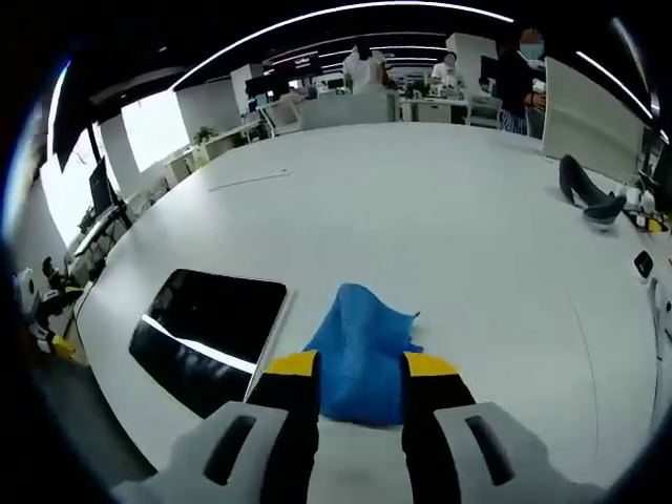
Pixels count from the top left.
Question: Let me know the depth of the crumpled blue cloth @ (x=359, y=341).
Answer: 0.5 ft

Question: Let me know the depth of the surface at (x=185, y=152).
Answer: 10.9 ft

Question: Let me know the depth of the surface at (x=287, y=255).
Answer: 0.9 ft

Question: Let me know the depth of the surface at (x=175, y=130).
Answer: 10.5 ft

Question: Let me know the depth of the surface at (x=417, y=92).
Answer: 7.1 ft

Question: Let me know the depth of the surface at (x=315, y=254).
Answer: 0.8 ft

